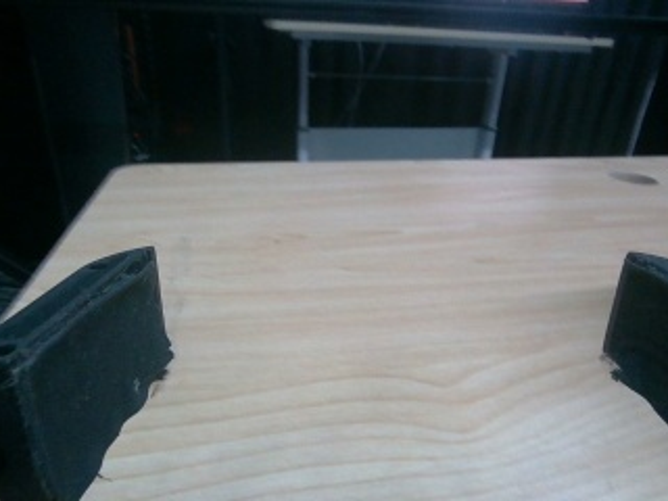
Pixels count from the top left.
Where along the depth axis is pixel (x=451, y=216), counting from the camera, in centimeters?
36.0 cm.

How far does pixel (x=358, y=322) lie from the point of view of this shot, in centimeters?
22.7 cm.

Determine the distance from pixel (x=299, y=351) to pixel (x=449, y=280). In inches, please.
4.4 in.

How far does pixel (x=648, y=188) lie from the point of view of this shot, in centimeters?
46.9 cm.

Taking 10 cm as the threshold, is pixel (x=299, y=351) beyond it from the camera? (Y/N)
Y.

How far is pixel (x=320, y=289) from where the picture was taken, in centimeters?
25.3 cm.

